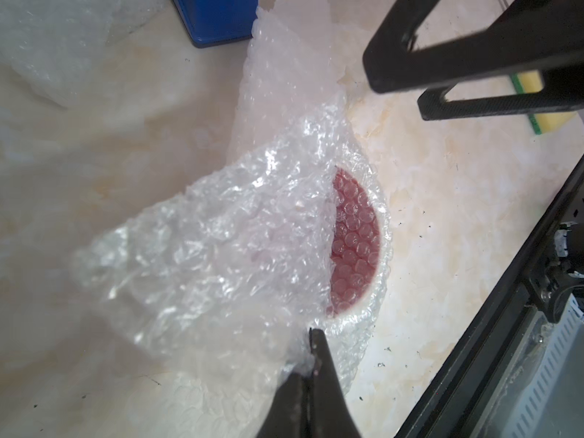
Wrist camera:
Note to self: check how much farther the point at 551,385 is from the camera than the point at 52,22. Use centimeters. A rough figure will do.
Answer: 11 cm
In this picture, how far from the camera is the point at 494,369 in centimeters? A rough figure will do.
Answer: 26 cm
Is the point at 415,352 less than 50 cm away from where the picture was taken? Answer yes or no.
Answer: Yes
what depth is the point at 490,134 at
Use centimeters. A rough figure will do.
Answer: 32 cm
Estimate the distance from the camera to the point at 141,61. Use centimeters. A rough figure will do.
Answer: 19 cm
